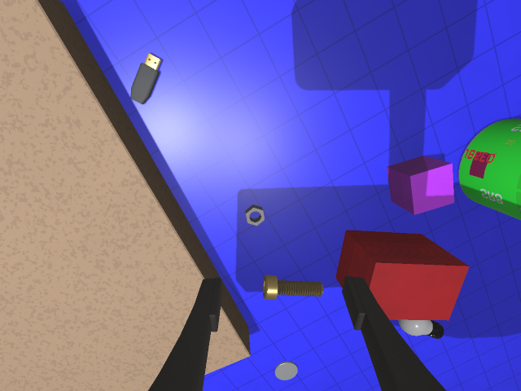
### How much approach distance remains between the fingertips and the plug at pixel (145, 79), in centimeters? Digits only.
10.4

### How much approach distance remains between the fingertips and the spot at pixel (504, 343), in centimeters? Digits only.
8.3

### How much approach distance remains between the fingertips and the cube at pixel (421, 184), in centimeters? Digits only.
8.2

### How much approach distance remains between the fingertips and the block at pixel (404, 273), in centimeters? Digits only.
5.0

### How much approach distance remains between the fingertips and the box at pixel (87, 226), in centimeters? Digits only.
5.8

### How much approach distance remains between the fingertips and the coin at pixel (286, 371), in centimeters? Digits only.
6.1

